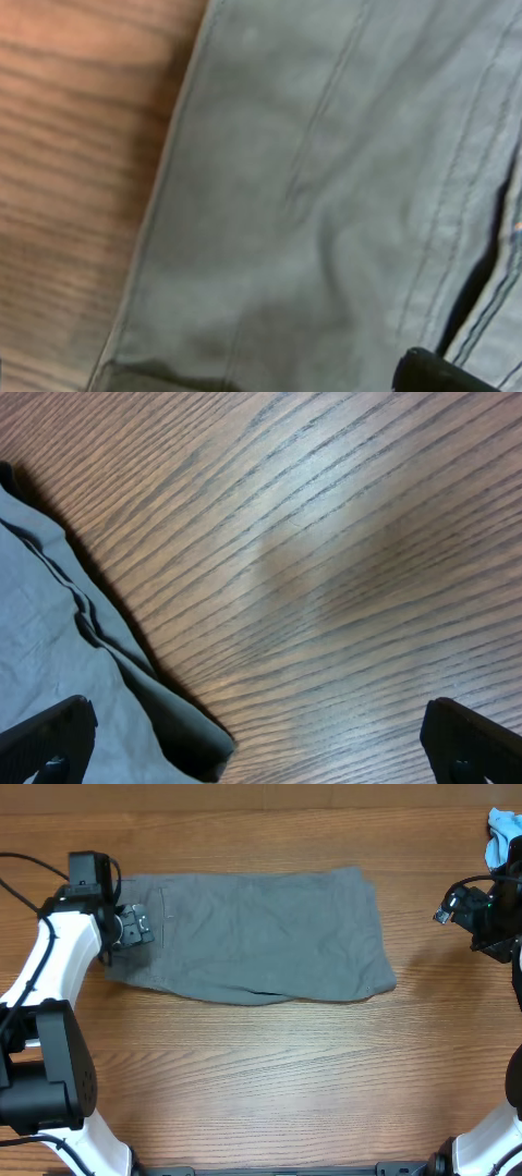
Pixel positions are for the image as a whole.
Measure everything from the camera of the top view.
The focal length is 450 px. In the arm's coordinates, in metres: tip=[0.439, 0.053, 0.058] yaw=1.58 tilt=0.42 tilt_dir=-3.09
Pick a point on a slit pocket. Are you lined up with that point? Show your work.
Slit pocket: pixel (482, 268)
Where the gripper would land: (199, 294)
Offset right in the picture ~ 0.101 m
Offset up in the picture ~ 0.010 m
Picture right, in the arm's axes = (cos(yaw), sin(yaw)) = (cos(1.58), sin(1.58)) = (-0.009, 1.000)
Picture up, in the arm's axes = (-sin(yaw), cos(yaw)) = (-1.000, -0.009)
Move = offset right * picture right + offset up * picture up = 0.101 * (-0.009, 1.000) + 0.010 * (-1.000, -0.009) = (-0.011, 0.101) m
Target = tip + move = (0.439, 0.053) + (-0.011, 0.101) = (0.428, 0.154) m
Length of the move = sqrt((-0.011)**2 + 0.101**2) = 0.102 m
Lined up (within 0.02 m)? 0.102 >= 0.02, so no
